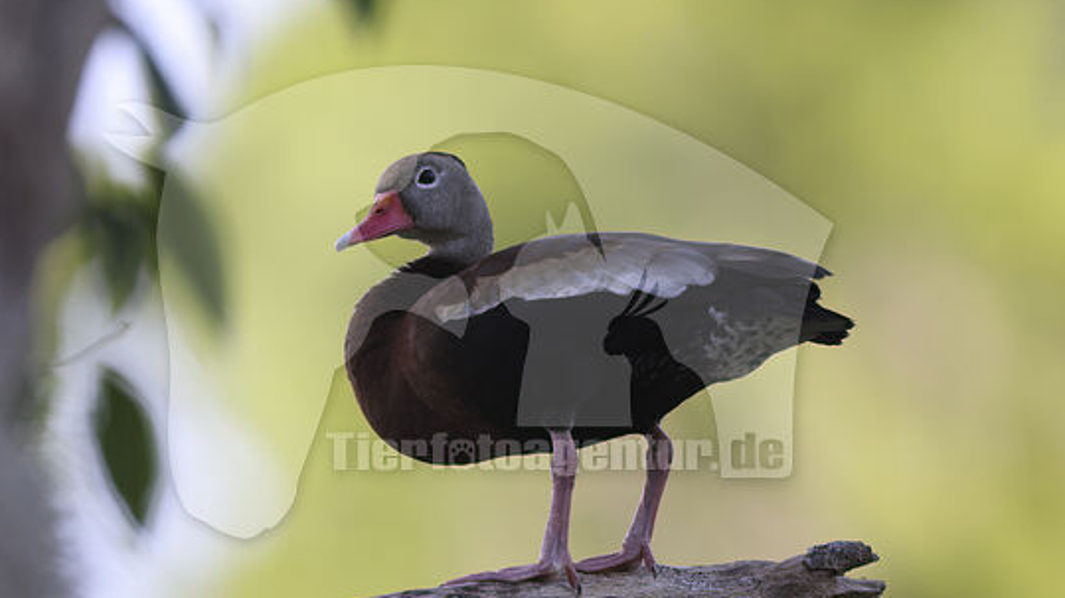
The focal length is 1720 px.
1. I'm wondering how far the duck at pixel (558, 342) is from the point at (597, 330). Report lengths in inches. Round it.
1 in
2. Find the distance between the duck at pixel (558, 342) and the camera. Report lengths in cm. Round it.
105 cm
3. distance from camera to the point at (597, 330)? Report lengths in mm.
1046 mm
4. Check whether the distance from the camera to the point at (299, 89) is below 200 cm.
yep
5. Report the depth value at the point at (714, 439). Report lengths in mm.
1119 mm
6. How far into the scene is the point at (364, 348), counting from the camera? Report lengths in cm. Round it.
108 cm
